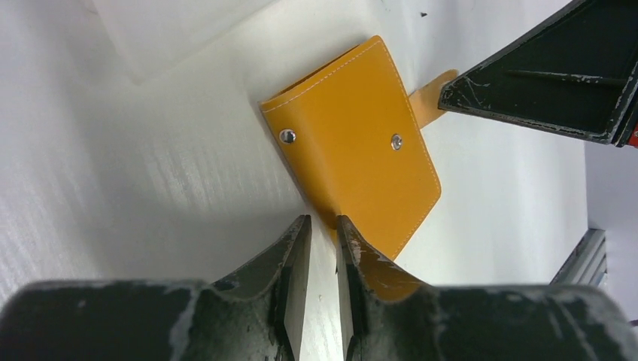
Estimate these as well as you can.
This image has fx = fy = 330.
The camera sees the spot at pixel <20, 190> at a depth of 9 centimetres.
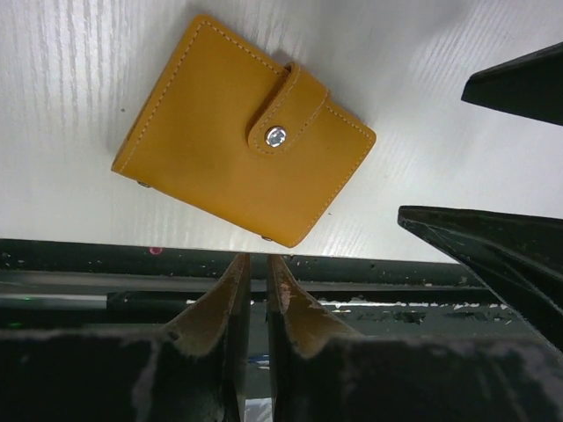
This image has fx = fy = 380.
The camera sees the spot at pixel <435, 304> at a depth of 30 centimetres.
